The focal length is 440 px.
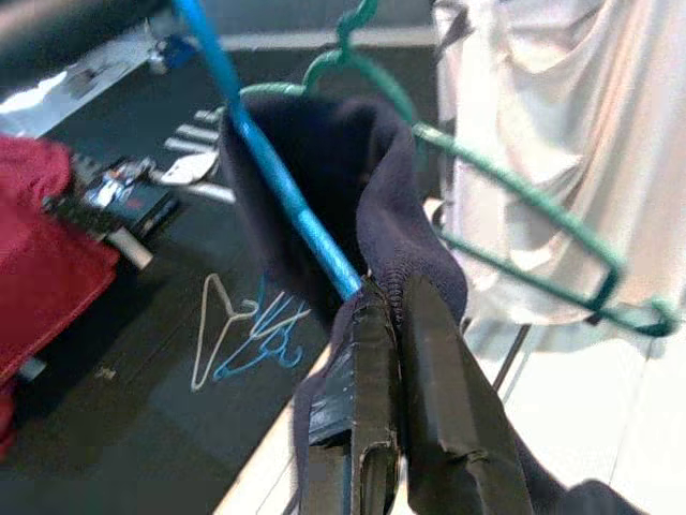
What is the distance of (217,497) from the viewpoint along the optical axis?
88.3 centimetres

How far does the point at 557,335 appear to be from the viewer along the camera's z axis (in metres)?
0.94

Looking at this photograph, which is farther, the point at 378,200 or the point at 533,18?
the point at 533,18

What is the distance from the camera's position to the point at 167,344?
3.748 feet

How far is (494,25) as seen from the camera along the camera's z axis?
0.50 meters

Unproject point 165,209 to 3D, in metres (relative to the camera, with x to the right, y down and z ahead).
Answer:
(-0.613, -0.162, 1.467)

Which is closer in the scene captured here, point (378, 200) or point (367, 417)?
point (367, 417)

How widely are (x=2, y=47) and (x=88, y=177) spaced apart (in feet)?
3.76

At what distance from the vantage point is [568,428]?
82.3 cm

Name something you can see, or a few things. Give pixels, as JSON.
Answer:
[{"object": "blue plastic hanger", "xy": [281, 188]}, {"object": "dark navy garment", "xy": [348, 182]}]

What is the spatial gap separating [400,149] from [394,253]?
45 millimetres

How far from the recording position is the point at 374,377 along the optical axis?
67mm

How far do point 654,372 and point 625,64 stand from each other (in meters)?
0.61

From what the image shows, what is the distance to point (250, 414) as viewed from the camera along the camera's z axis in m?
0.97

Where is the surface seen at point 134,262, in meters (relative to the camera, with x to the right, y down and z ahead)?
(-0.650, 0.014, 1.328)

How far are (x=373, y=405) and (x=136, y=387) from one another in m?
1.19

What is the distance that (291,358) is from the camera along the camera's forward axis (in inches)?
40.21

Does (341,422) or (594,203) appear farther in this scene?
(594,203)
